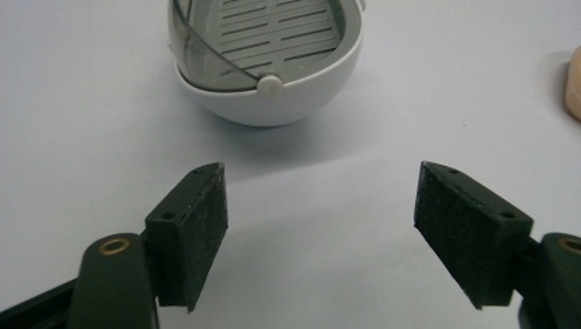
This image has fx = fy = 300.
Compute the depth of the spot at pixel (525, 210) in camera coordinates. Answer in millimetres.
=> Roughly 148 millimetres from the viewpoint.
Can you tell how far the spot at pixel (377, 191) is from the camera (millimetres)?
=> Somewhere near 145 millimetres.
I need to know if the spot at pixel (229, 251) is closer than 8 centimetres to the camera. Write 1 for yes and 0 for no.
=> 0
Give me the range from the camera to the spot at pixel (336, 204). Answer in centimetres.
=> 13.8 centimetres or so.
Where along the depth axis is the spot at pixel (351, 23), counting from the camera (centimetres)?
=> 12.7 centimetres from the camera.
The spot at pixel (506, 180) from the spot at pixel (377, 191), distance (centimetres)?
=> Close to 7.5 centimetres.
